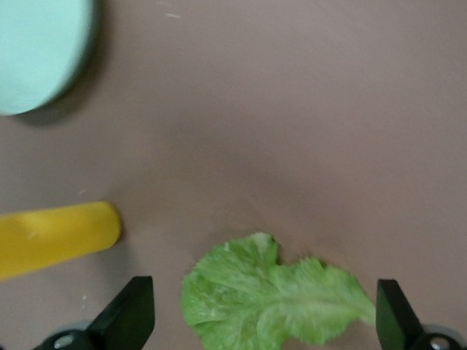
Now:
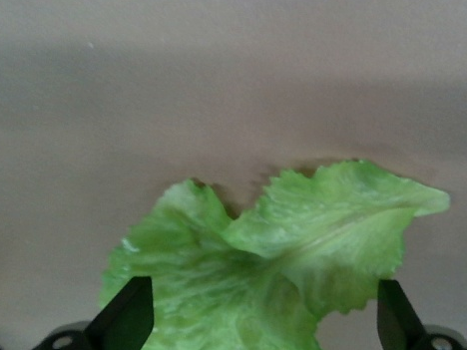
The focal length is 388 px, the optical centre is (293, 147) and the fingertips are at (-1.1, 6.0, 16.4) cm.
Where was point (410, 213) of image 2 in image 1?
[358, 315]
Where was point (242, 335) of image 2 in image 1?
[243, 328]
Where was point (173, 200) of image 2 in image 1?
[256, 239]
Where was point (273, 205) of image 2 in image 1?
[299, 270]
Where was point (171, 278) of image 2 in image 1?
[234, 273]
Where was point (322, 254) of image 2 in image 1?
[307, 309]
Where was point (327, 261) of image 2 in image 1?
[308, 313]
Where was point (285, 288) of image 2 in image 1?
[280, 315]
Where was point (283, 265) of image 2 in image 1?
[286, 303]
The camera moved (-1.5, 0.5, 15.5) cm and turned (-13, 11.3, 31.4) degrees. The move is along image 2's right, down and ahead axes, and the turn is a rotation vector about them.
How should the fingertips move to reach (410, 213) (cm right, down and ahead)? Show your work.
Same point in image 1: (358, 315)
Lens distortion: small
Corrected for the turn = (358, 315) rotated by (13, -11.3, -31.4) degrees = (331, 186)
Shift in x = 331 - 410 = -79 px
Pixels from centre = 331 - 293 = 38 px
Depth = (focal length · move right - pixels from centre · move ahead) / shift = (388 · (-1.5) - 38 · 15.5) / (-79) = (-582 - 589) / (-79) = -1171 / (-79) = 14.8 cm
Right of the camera = (x - centre x) · depth / focal length = (410 - 293) · 14.8 / 388 = 4.5 cm
Down from the camera = (y - centre y) · depth / focal length = (213 - 147) · 14.8 / 388 = 2.5 cm
Offset = (right, down, depth) - fingertips = (4.5, 2.5, 14.8) - (-1.1, 6.0, 16.4) = (5.6, -3.5, -1.6) cm
Between the fingers? no
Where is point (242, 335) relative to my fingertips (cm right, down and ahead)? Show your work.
Same point in image 1: (243, 328)
Lens distortion: small
Corrected for the turn = (243, 328) rotated by (13, -11.3, -31.4) degrees = (248, 255)
Shift in y = 255 - 335 = -80 px
Pixels from centre = 255 - 147 = 108 px
Depth = (focal length · move down - pixels from centre · move ahead) / shift = (388 · 0.5 - 108 · 15.5) / (-80) = (194 - 1674) / (-80) = -1480 / (-80) = 18.5 cm
Right of the camera ≈ -2.5 cm
Down from the camera ≈ 9.1 cm
Offset = (right, down, depth) - fingertips = (-2.5, 9.1, 18.5) - (-1.1, 6.0, 16.4) = (-1.4, 3.1, 2.1) cm
Between the fingers? no
